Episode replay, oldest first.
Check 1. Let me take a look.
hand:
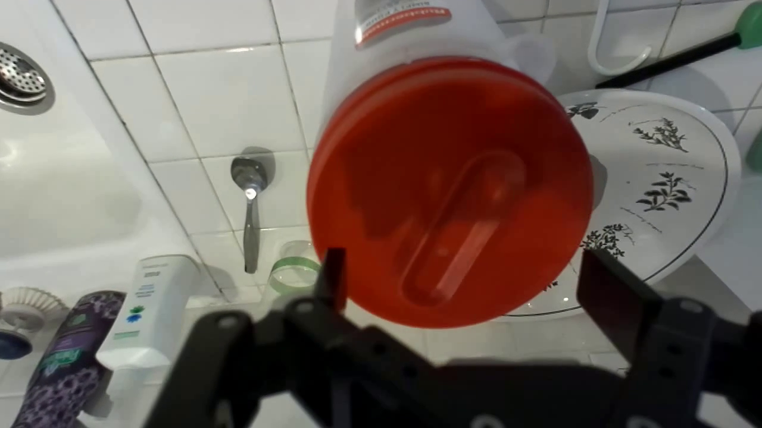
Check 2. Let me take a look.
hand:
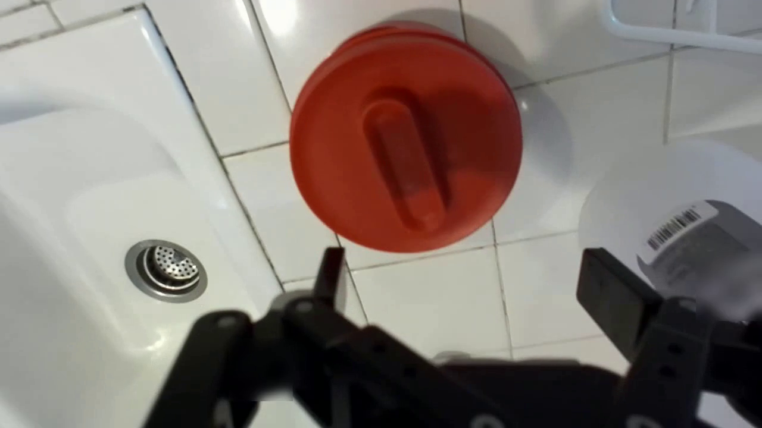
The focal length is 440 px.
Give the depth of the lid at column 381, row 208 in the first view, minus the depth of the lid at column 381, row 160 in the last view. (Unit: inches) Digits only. -1.3
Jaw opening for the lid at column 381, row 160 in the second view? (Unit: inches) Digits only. 4.6
